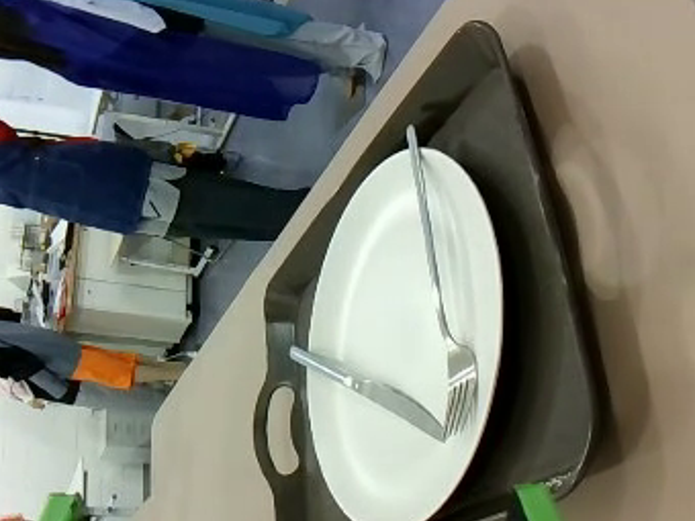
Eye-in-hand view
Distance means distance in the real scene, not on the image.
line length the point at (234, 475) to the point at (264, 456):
7.6 inches
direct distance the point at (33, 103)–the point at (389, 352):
157.7 inches
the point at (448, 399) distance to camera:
16.9 inches
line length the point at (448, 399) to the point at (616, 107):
7.6 inches
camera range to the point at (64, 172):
89.4 inches
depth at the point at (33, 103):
155.2 inches
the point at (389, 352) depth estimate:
20.1 inches
